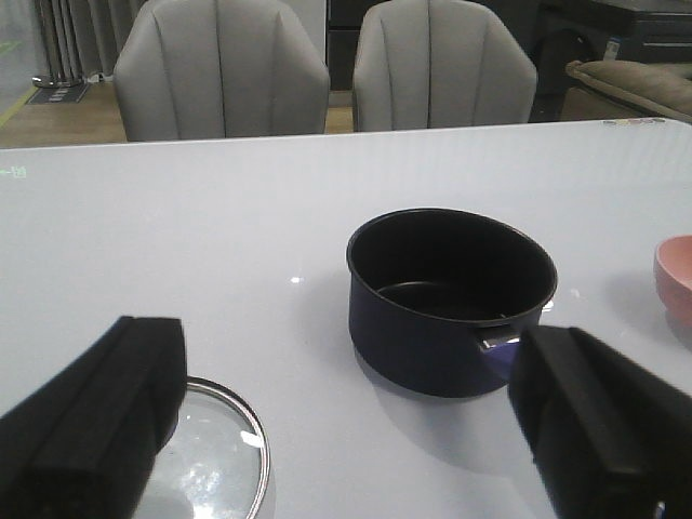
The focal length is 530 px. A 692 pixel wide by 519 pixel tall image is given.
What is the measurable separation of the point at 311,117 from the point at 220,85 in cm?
23.5

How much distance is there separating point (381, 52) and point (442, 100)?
22.3 centimetres

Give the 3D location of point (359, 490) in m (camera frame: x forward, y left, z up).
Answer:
(0.353, -0.008, -0.168)

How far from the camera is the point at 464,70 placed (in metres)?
1.37

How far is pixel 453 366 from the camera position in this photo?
1.293 feet

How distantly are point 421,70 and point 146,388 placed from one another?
1372 mm

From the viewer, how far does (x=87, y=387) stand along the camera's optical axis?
7.9 centimetres

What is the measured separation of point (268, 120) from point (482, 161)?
0.64m

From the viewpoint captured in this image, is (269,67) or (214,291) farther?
(269,67)

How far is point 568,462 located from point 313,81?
1.22 meters

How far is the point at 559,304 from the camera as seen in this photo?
20.71 inches

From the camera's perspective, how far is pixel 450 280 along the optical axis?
1.735 feet

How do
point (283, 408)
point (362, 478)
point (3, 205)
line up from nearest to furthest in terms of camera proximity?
point (362, 478) → point (283, 408) → point (3, 205)

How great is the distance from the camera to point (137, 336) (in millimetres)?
92

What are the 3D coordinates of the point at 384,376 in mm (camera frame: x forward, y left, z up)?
(437, -31, -116)

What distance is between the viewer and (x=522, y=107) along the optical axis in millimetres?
1342

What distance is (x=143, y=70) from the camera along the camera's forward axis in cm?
114.6

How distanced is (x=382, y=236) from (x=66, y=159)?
1.765 ft

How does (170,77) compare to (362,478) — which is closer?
(362,478)

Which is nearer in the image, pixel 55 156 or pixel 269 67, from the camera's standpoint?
pixel 55 156

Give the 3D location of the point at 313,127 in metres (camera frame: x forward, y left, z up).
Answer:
(1.274, 0.082, 0.261)

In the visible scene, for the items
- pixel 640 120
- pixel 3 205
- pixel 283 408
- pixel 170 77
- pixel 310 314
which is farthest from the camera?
pixel 170 77

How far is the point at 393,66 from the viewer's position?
131.4cm
